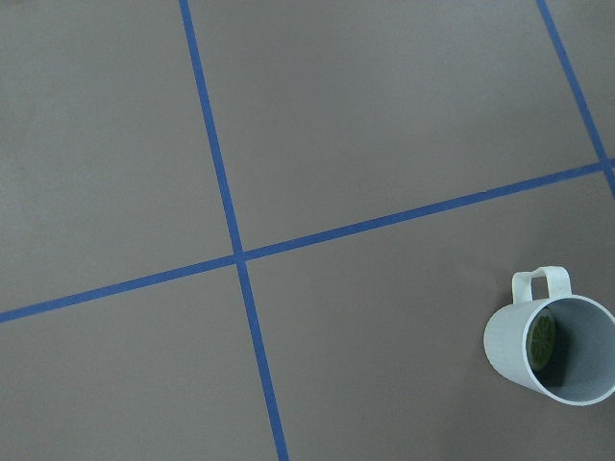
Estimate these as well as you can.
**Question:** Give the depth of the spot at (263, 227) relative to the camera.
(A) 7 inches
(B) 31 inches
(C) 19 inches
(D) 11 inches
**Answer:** C

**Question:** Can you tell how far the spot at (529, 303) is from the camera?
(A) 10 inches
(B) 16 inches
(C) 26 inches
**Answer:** B

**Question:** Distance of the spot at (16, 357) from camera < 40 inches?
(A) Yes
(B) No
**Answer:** A

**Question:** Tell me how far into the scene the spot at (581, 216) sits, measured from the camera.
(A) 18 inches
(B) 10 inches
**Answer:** A

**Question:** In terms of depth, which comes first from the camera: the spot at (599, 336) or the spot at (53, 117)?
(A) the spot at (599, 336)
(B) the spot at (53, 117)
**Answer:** A

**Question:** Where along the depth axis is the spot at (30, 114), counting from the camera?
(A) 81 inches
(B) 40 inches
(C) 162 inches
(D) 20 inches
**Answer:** D

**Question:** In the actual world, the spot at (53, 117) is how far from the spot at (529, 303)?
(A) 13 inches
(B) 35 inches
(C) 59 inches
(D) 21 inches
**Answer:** D

